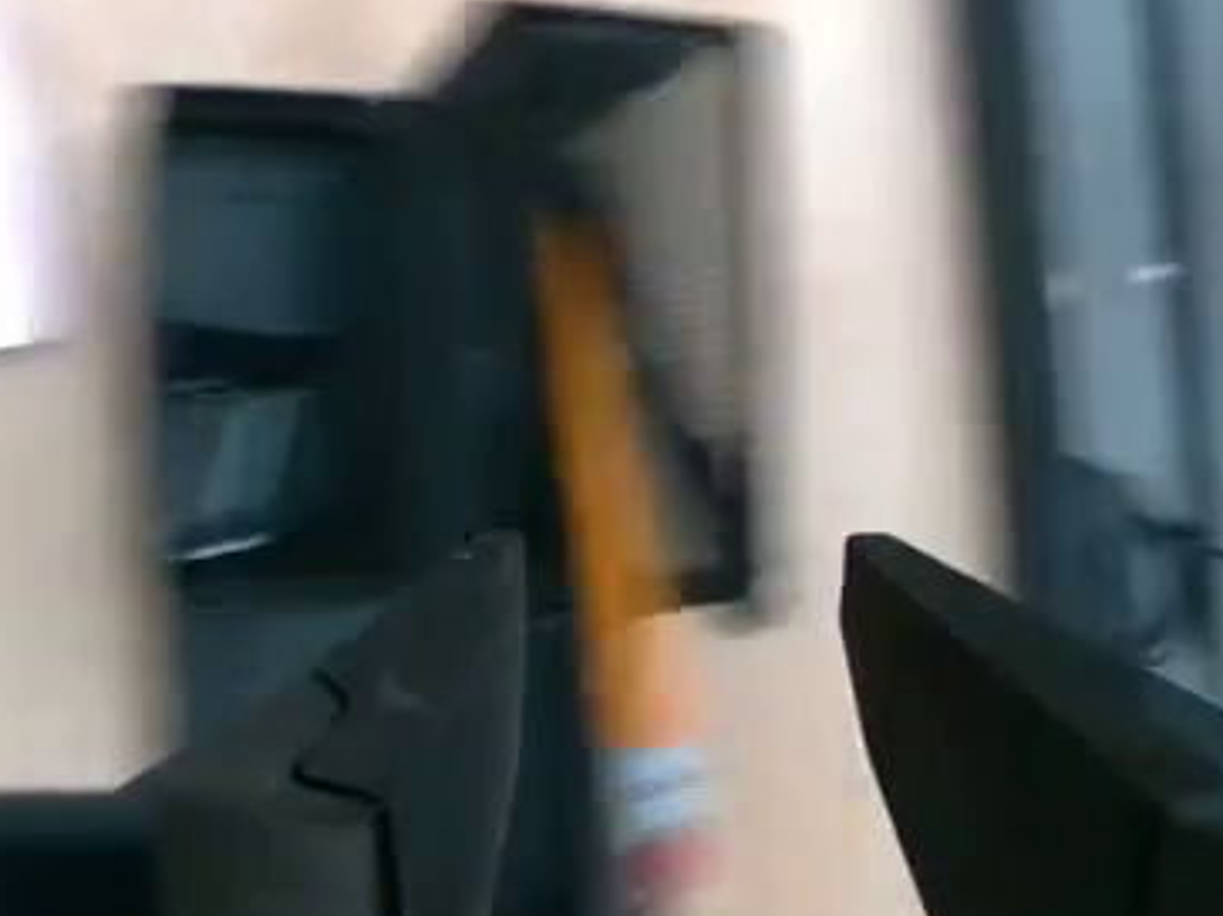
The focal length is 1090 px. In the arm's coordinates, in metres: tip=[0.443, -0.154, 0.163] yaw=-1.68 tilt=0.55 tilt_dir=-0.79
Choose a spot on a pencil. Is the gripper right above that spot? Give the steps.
Pencil: pixel (608, 537)
Going straight down, the gripper lands at: (390, 505)
Offset right in the image ≈ 0.024 m
Offset up in the image ≈ -0.002 m
Image right, in the arm's axes = (cos(yaw), sin(yaw)) = (cos(-1.68), sin(-1.68)) = (-0.109, -0.994)
Image up, in the arm's axes = (-sin(yaw), cos(yaw)) = (0.994, -0.109)
Move = offset right × image right + offset up × image up = 0.024 × (-0.109, -0.994) + (-0.002) × (0.994, -0.109) = (-0.005, -0.024) m
Target = tip + move = (0.443, -0.154) + (-0.005, -0.024) = (0.438, -0.178) m
Length of the move = √((-0.005)² + (-0.024)²) = 0.025 m
Lined up (within 0.02 m)? 0.025 ≥ 0.02, so no
